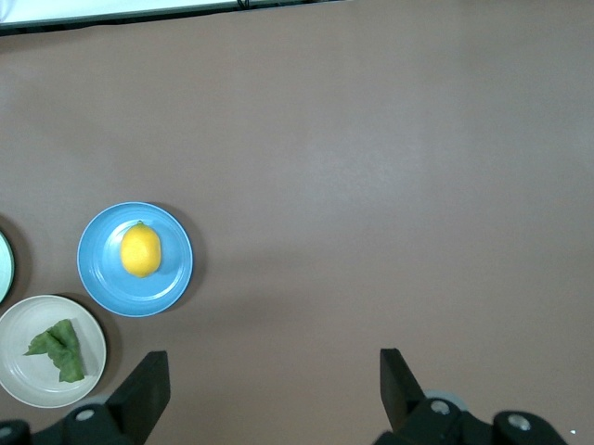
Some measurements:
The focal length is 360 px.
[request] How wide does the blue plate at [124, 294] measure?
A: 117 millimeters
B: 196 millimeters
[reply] B: 196 millimeters
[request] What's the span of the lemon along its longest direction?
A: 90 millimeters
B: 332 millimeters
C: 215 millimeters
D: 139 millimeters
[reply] A: 90 millimeters
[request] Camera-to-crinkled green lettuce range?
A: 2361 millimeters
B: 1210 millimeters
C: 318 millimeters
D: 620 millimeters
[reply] D: 620 millimeters
